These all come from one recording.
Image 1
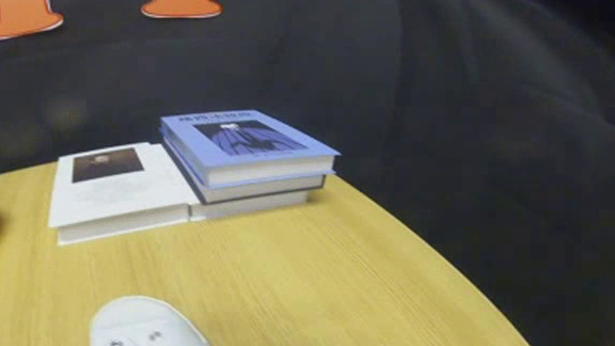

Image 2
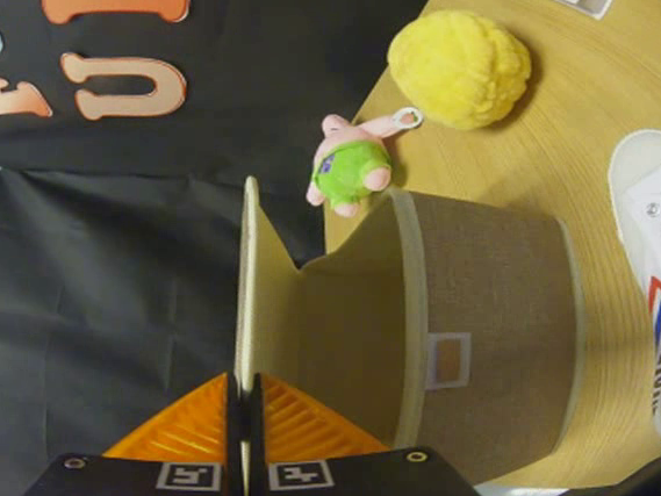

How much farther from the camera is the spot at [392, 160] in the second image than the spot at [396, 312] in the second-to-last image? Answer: 294 mm.
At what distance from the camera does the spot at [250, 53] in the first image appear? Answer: 782 mm.
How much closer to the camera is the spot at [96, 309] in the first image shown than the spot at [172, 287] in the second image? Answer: 753 mm.
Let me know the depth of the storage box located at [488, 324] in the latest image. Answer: 180 mm.
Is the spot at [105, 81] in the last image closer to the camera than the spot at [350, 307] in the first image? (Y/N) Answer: N.
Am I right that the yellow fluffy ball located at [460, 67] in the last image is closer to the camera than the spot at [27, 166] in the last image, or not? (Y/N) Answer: Y.
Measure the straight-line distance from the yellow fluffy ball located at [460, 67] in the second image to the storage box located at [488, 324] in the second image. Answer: 237 mm.
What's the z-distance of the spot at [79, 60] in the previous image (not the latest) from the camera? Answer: 583 mm.
